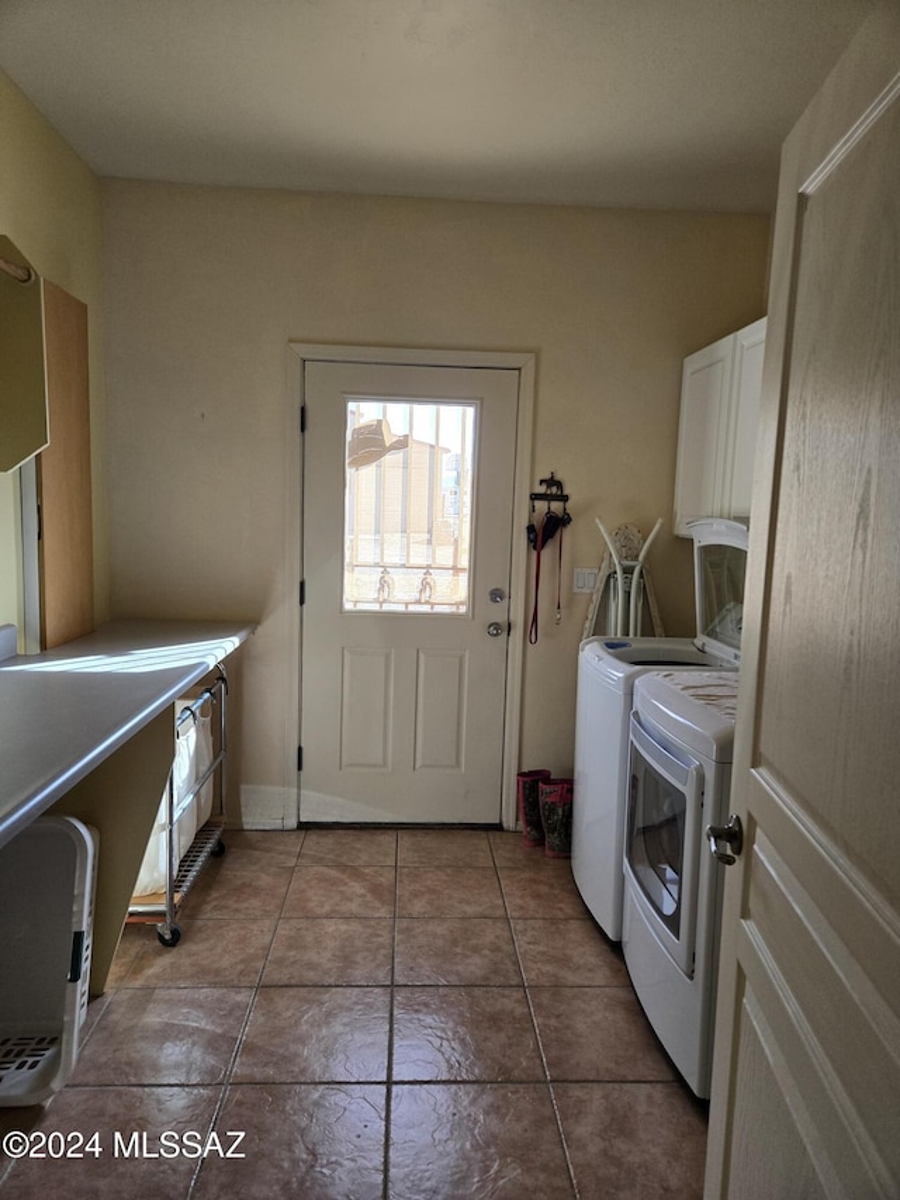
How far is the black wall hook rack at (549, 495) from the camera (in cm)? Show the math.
Edges: (552, 472), (552, 512)
True size ≈ 16.9 cm
Apparent size = 512 - 472 = 40 px
Focal length ≈ 790 px
Depth = focal length * true size / apparent size = 790 * 16.9 / 40 = 333.8 cm
